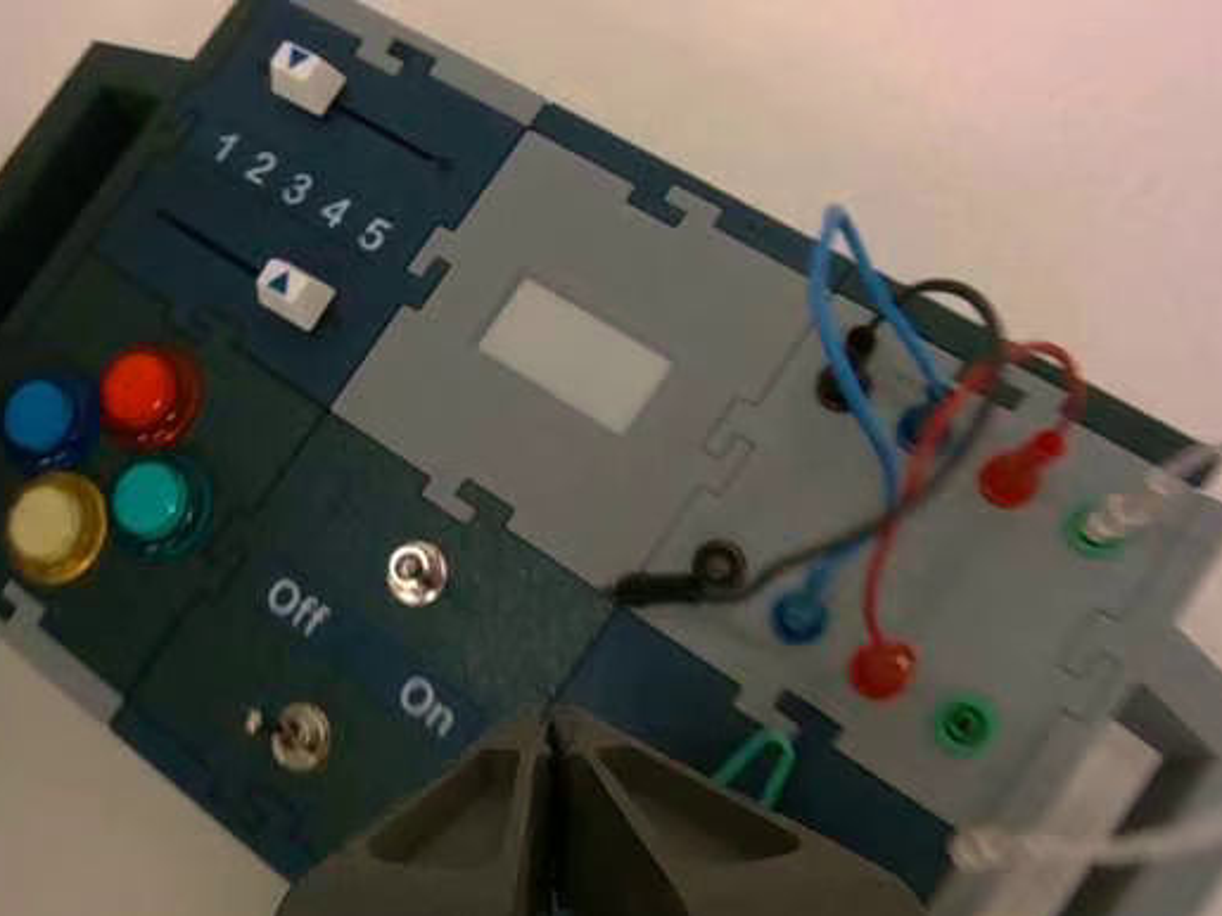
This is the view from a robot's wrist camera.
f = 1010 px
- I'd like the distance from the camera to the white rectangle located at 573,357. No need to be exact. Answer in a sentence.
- In this image, the depth of the white rectangle located at 573,357 is roughly 27 centimeters.
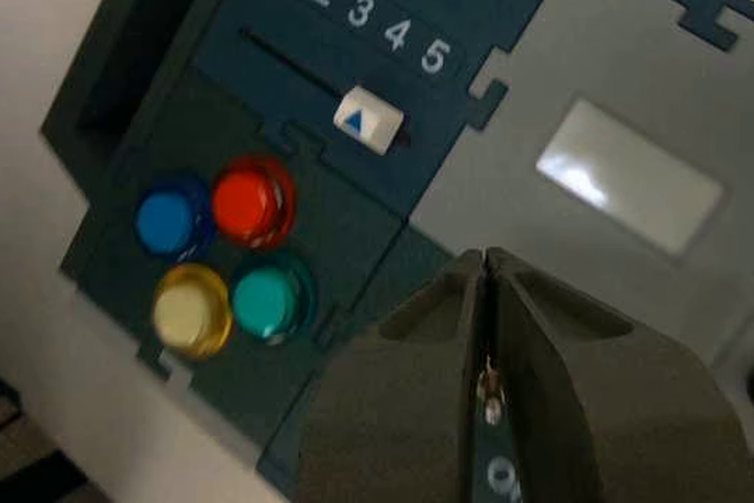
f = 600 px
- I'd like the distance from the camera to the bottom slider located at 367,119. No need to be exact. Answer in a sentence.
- In this image, the depth of the bottom slider located at 367,119 is roughly 18 centimeters.
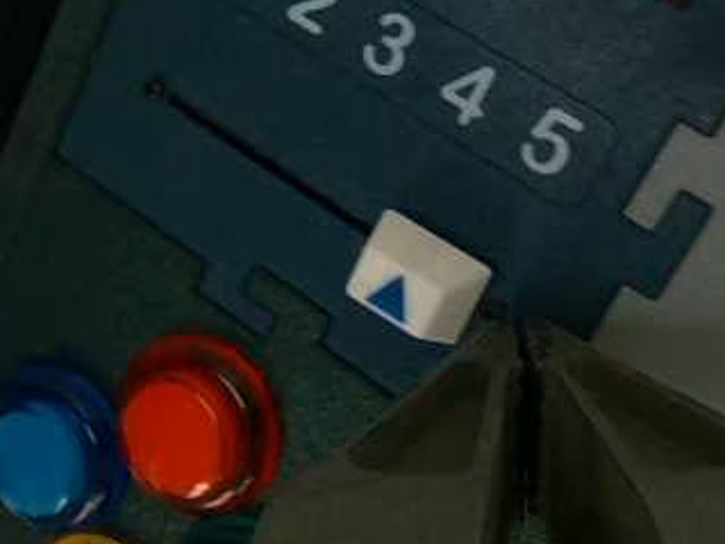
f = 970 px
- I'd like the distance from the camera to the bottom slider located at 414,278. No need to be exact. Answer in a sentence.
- In this image, the depth of the bottom slider located at 414,278 is roughly 14 centimeters.
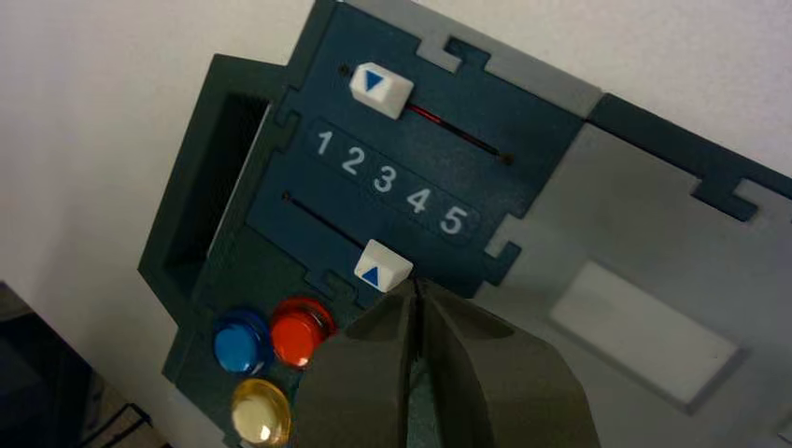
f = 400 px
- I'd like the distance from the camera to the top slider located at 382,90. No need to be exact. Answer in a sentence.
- In this image, the depth of the top slider located at 382,90 is roughly 13 centimeters.
